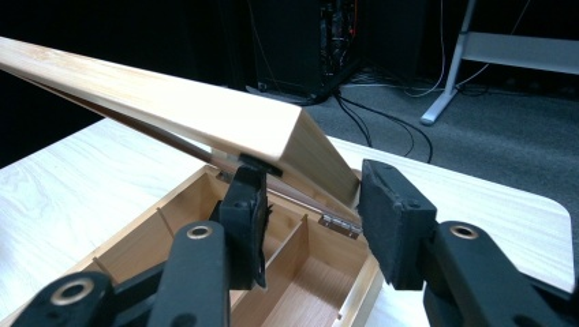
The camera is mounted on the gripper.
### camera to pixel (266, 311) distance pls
Maybe 0.279 metres.

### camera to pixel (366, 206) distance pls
Maybe 0.093 metres.

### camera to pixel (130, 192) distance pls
Maybe 0.446 metres.

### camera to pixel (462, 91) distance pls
Maybe 1.947 metres.

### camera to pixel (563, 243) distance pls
Maybe 0.323 metres.

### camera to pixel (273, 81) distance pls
Maybe 1.862 metres.

